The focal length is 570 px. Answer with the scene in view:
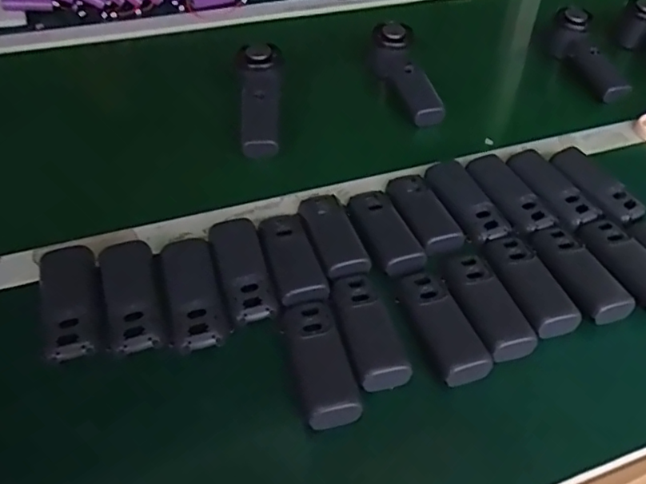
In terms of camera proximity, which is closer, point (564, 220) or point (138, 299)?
point (138, 299)

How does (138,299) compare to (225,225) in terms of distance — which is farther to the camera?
(225,225)

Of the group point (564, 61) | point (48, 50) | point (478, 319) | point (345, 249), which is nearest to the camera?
point (478, 319)

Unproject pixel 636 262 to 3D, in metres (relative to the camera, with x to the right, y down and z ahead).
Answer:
(0.274, 0.018, 0.485)

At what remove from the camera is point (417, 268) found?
0.49 meters

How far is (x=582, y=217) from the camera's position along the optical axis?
0.53 meters

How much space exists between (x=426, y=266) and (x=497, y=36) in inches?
26.83

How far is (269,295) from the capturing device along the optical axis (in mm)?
475

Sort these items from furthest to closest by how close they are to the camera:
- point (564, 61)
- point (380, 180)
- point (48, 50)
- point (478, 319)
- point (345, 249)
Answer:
point (48, 50), point (564, 61), point (380, 180), point (345, 249), point (478, 319)

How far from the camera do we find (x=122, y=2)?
2.755ft

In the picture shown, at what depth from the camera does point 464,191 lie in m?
0.55

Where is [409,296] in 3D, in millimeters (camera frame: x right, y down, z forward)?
(73, 46, 474)

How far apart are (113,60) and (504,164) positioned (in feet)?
2.19

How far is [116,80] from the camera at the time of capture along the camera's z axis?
1.03 m

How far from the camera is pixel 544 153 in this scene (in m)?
0.60

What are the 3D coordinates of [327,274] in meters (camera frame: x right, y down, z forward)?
(0.004, 0.027, 0.483)

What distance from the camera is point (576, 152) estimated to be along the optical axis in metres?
0.59

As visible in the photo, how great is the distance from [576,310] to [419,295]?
126 millimetres

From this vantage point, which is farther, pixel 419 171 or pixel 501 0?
pixel 501 0

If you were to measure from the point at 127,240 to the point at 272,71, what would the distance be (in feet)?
0.89

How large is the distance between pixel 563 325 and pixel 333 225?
212 millimetres

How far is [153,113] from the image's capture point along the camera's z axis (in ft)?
3.94

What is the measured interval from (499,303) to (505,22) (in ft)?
2.35
